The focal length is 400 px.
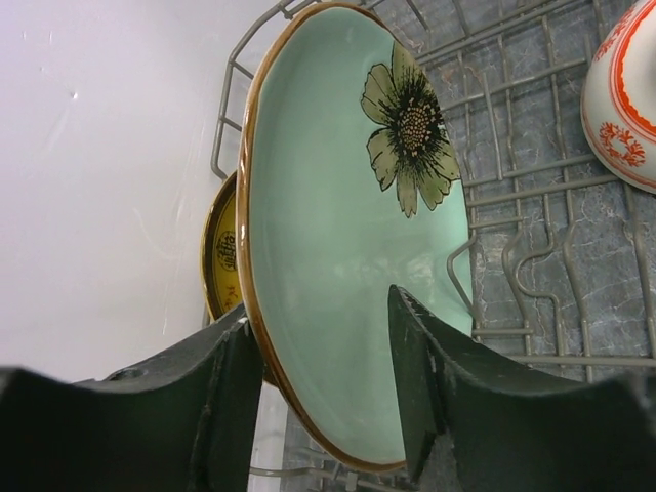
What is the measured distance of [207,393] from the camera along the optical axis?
76 millimetres

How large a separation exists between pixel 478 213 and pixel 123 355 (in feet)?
0.84

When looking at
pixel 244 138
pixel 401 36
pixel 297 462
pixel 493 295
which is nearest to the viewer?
pixel 244 138

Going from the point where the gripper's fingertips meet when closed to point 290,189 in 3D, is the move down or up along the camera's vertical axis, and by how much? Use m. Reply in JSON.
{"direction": "up", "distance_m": 0.040}

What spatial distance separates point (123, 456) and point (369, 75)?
0.607ft

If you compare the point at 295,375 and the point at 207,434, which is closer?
the point at 207,434

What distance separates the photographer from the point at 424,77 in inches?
8.95

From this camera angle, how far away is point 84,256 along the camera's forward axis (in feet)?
0.83

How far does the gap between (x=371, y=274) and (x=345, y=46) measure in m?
0.10

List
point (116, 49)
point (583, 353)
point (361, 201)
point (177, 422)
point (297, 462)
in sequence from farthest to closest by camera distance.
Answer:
1. point (297, 462)
2. point (116, 49)
3. point (583, 353)
4. point (361, 201)
5. point (177, 422)

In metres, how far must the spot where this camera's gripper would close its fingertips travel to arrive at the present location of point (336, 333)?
0.02

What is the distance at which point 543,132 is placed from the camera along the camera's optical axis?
0.858 feet

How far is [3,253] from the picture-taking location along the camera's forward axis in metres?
0.22

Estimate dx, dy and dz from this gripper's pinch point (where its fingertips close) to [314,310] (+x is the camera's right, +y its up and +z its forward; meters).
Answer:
(-0.006, -0.005, 0.003)

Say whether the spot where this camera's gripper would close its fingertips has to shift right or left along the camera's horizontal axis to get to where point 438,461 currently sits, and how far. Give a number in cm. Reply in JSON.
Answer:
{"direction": "right", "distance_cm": 2.2}

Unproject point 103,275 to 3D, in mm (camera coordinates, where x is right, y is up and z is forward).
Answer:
(-151, -18, 261)

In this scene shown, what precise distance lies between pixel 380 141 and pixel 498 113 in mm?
128

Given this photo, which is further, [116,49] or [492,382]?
[116,49]

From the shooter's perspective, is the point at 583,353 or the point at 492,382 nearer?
the point at 492,382

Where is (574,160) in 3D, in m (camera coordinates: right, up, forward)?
(0.145, 0.053, 0.241)

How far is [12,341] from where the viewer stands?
8.66 inches

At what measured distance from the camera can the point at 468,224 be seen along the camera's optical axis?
27.4 centimetres

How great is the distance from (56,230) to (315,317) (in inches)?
7.48

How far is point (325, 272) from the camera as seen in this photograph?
162 millimetres

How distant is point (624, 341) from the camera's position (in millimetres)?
208

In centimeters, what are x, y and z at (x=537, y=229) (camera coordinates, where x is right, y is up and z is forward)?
(12.7, 1.1, 24.9)

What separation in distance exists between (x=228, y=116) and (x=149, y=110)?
6.9cm
